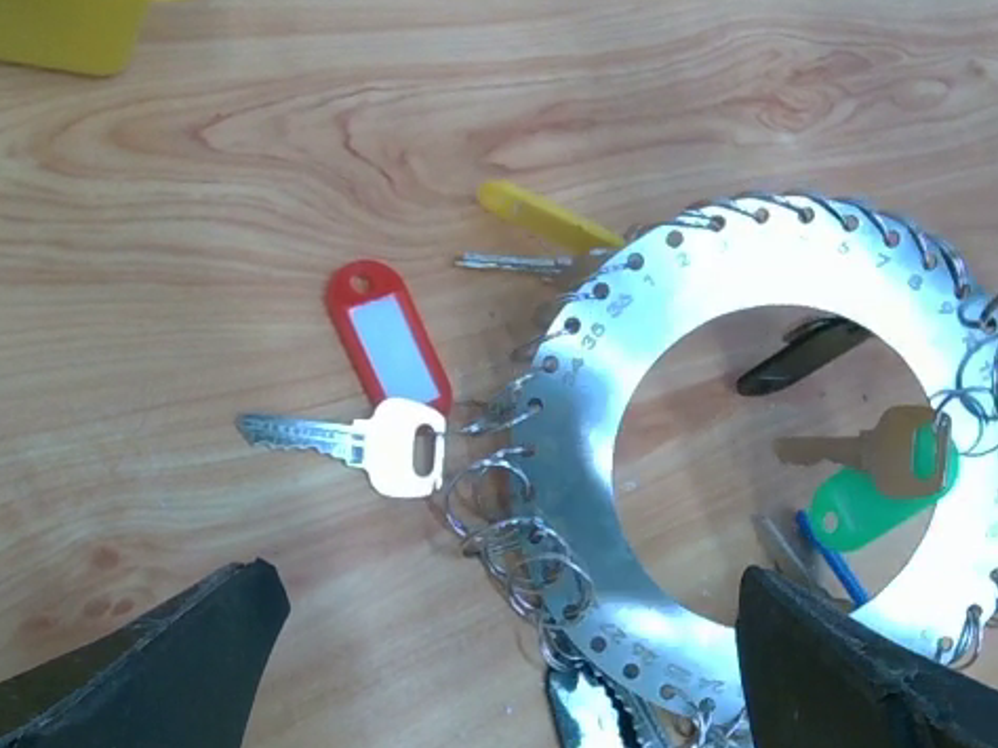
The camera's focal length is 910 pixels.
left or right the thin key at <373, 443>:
left
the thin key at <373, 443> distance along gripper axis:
7.1cm
